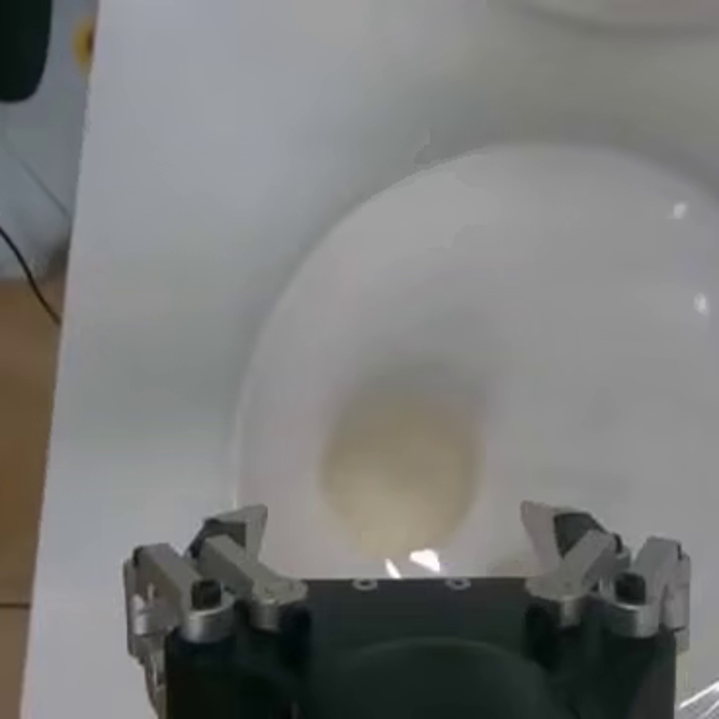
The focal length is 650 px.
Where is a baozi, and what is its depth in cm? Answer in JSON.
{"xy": [401, 467], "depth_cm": 32.7}
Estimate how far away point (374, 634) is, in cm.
14.5
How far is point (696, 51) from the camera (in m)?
0.335
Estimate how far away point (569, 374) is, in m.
0.333
